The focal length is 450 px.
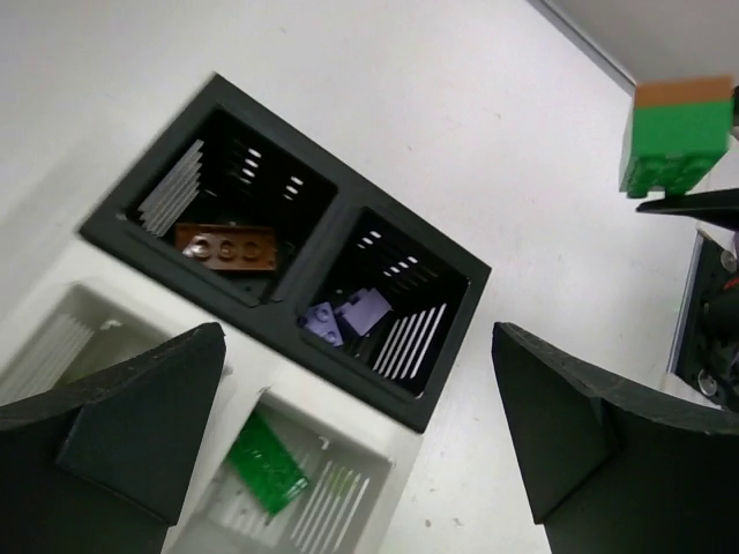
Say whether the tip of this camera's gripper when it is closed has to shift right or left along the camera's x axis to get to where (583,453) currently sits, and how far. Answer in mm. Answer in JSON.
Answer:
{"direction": "right", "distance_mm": 46}

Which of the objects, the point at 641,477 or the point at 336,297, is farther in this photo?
the point at 336,297

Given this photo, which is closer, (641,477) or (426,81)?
(641,477)

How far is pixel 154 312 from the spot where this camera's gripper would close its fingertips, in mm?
101

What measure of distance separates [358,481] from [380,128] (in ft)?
1.007

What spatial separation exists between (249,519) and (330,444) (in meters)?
0.068

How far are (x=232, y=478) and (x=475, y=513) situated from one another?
206mm

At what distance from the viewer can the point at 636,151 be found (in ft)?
0.580

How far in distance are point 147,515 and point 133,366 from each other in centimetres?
3.4

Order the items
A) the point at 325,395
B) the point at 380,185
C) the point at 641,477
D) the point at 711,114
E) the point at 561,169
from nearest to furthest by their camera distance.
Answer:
the point at 641,477
the point at 711,114
the point at 325,395
the point at 380,185
the point at 561,169

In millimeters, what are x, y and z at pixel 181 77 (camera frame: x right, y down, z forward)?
(-152, -164, 356)

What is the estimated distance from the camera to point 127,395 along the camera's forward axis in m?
0.094

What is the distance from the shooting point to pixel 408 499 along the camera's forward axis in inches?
13.94

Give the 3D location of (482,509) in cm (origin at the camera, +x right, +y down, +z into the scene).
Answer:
(9.2, 18.9, 37.6)

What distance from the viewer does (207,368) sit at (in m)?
0.139

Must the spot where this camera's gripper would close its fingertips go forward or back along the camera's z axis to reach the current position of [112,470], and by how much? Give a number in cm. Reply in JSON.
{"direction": "back", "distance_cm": 6.1}

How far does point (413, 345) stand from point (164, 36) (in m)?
0.315

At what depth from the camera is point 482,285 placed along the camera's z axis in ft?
0.873

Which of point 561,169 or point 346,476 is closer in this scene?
point 346,476

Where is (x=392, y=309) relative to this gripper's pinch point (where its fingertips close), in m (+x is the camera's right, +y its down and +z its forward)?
(0.021, 0.004, 0.198)

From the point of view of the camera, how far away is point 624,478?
0.072 m

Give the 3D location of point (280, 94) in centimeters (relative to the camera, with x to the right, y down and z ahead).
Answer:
(-8.0, -16.3, 38.6)

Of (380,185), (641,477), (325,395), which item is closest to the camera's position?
(641,477)

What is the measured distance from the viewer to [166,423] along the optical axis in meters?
0.111

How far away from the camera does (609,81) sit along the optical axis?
0.571 m

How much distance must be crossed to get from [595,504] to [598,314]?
0.441 metres

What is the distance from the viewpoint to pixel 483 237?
1.438 ft
